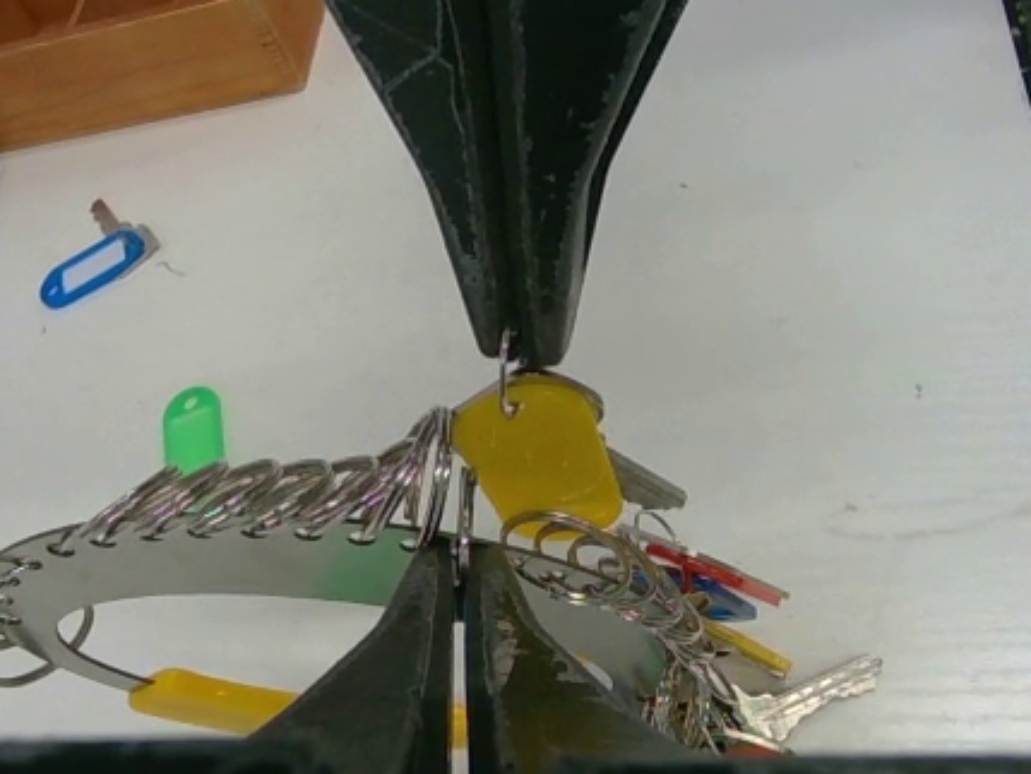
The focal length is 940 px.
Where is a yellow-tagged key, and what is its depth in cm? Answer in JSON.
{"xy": [539, 457], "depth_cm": 14.5}
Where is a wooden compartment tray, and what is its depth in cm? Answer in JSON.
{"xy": [15, 75], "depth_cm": 40.2}
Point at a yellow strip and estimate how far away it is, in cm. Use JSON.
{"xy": [186, 698], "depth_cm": 19.7}
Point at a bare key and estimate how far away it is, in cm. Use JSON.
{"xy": [779, 712], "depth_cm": 22.4}
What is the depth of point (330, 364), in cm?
32.0
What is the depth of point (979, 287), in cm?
26.3
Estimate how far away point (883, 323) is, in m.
0.266
